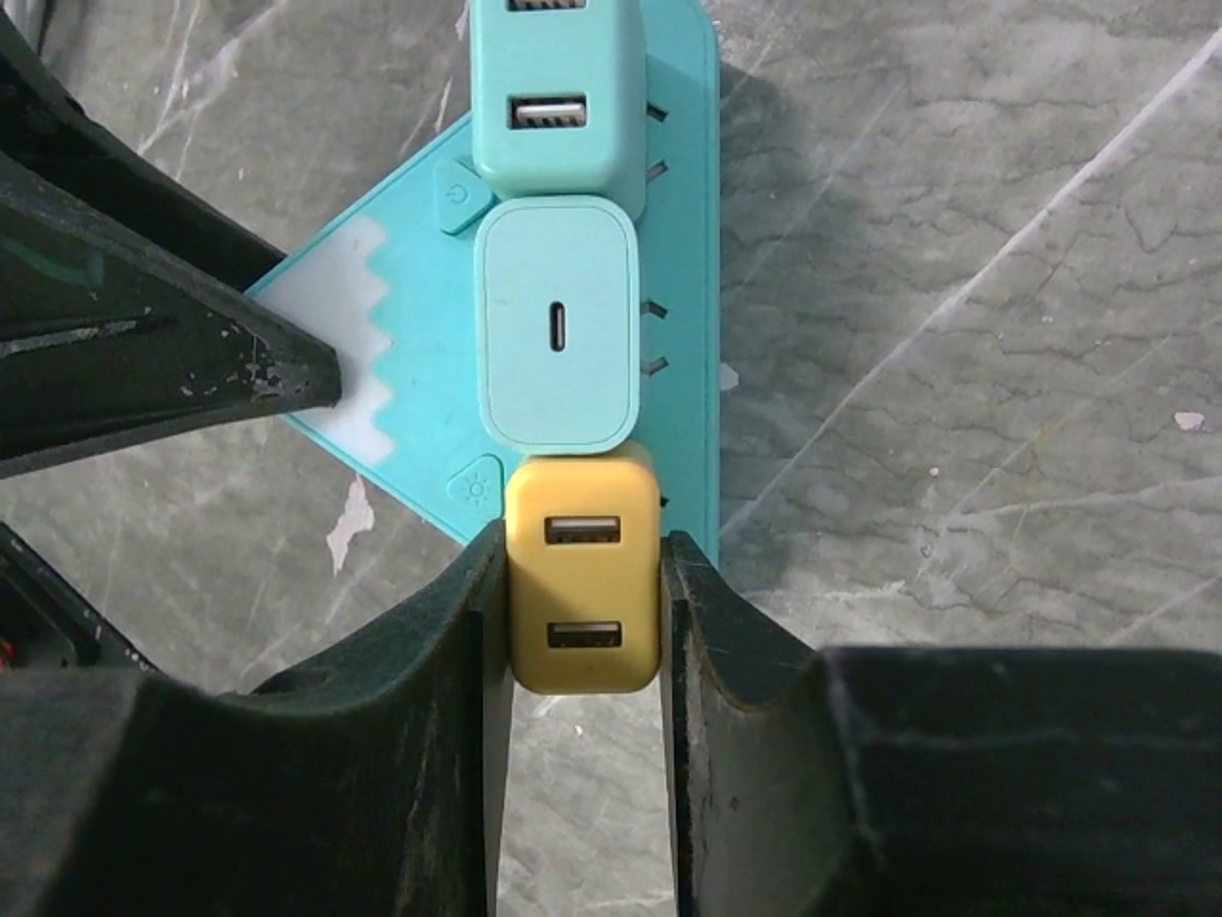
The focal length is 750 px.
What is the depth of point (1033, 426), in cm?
15.9
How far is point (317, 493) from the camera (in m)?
0.275
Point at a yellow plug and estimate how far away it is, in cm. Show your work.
Position in the image: (583, 602)
Edges: (582, 457), (582, 694)
Size in the image = 694 - 457 = 237 px
Physical size ≈ 4.2 cm
Depth = focal length * physical size / size in the image = 750 * 4.2 / 237 = 13.3 cm
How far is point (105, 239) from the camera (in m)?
0.138
